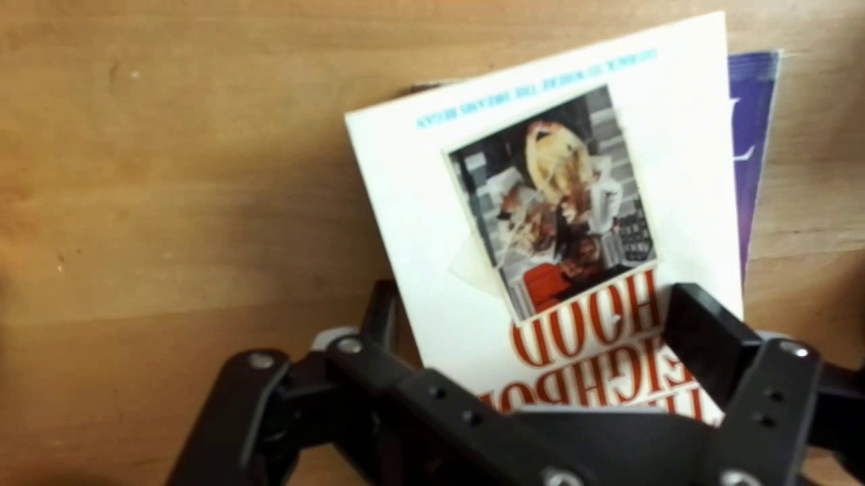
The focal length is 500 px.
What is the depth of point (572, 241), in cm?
14.6
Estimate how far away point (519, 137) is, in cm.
13.5
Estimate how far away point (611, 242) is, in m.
0.15
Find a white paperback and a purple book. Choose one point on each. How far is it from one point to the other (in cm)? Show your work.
White paperback: pixel (548, 169), depth ≈ 13.9 cm
Purple book: pixel (752, 65), depth ≈ 14.8 cm
Gap in the image plane ≈ 7.1 cm
Depth gap = 14.8 - 13.9 = 0.9 cm
Distance = sqrt(gap in the image plane^2 + depth gap^2) = sqrt(7.1^2 + 0.9^2) = 7.2 cm
